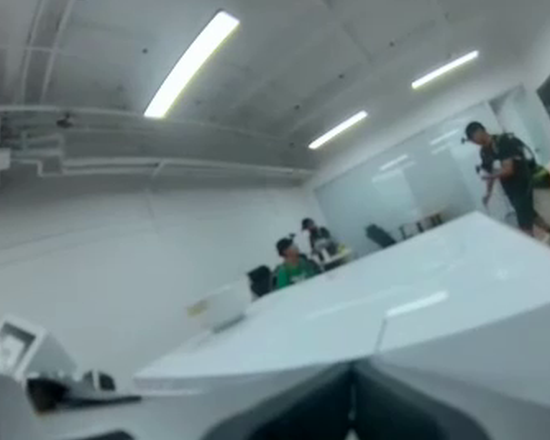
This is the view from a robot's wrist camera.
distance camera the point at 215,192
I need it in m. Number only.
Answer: 4.27
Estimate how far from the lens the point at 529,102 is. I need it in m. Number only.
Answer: 2.73
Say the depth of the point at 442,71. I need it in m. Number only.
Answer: 3.12
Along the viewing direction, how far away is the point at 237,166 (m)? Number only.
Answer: 4.14
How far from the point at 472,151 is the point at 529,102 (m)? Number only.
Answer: 1.48
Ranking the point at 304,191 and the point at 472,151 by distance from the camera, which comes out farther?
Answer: point at 304,191
